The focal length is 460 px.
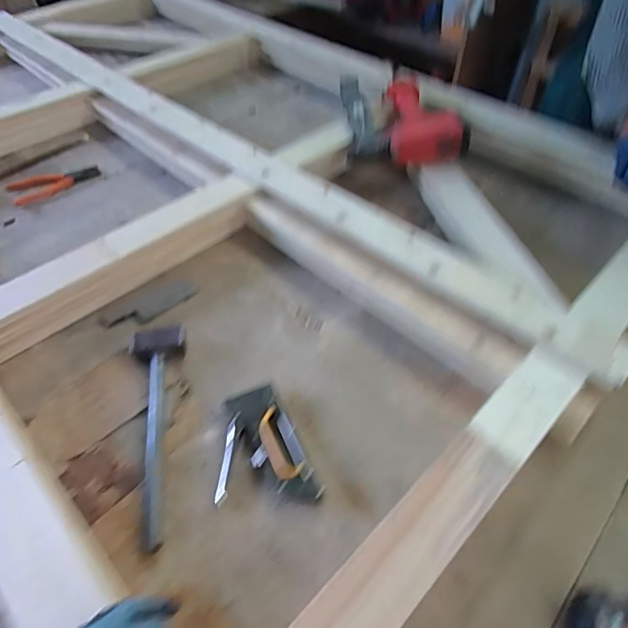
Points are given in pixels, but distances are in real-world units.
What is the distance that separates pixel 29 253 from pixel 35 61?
80.9 centimetres

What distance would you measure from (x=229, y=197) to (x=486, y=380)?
55.0cm

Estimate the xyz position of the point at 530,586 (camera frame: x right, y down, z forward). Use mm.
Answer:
(231, 290, 486)

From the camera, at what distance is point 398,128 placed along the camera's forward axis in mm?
966

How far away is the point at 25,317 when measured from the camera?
2.251 feet

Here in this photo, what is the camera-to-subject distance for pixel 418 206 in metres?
0.919

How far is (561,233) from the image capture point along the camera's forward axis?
894 millimetres

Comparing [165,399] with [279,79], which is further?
[279,79]

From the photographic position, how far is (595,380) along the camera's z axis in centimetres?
56.6

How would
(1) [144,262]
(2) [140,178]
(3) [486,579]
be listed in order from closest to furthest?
(3) [486,579] → (1) [144,262] → (2) [140,178]

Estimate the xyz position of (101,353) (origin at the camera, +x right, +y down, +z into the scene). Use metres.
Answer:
(-0.330, 0.061, 0.707)

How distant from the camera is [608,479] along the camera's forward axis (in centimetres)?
56.4

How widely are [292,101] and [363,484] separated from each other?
106.3cm

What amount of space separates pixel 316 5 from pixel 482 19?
733mm

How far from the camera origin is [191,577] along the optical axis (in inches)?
19.85

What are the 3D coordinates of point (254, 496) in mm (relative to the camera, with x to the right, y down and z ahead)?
(-73, 223, 558)

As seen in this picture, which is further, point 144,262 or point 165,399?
point 144,262

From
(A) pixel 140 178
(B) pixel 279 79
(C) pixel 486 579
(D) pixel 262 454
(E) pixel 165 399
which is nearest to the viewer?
(C) pixel 486 579

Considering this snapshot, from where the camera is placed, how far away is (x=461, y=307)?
663 mm

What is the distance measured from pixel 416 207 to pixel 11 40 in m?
1.316

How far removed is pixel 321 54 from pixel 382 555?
4.443 ft

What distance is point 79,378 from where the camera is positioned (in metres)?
0.687

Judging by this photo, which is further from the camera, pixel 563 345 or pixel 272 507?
pixel 563 345
